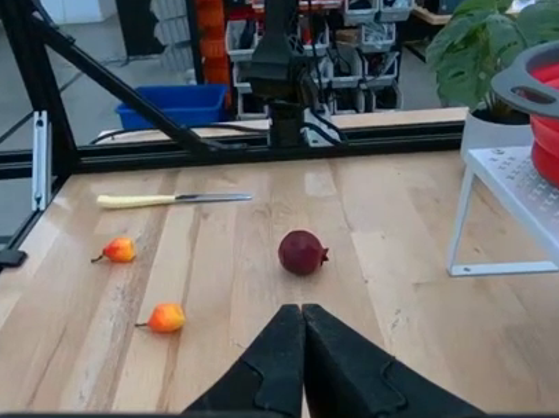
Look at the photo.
Judging by the image, how wide do you think the dark red fruit at (302, 252) is? In cm, please. Return JSON.
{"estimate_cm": 4.6}
